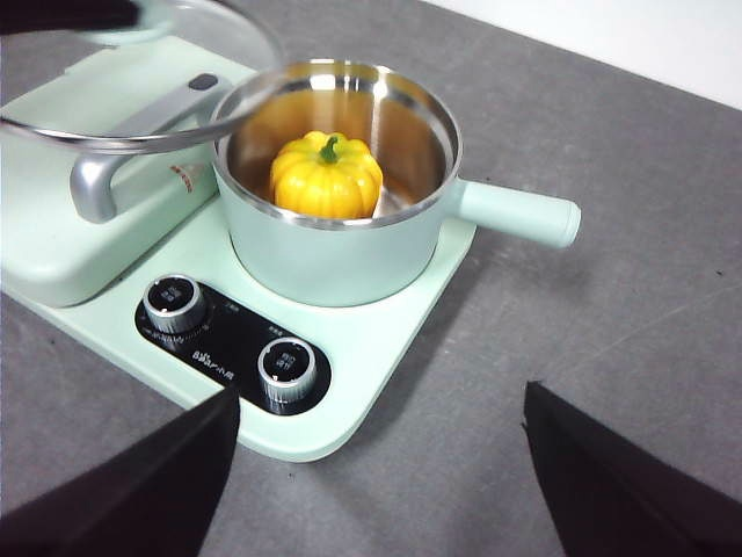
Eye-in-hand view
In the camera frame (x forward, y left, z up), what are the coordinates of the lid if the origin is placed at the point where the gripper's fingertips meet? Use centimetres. (32.6, 15.3, 21.1)
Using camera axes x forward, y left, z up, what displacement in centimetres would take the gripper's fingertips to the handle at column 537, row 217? (20.8, -9.8, 6.7)
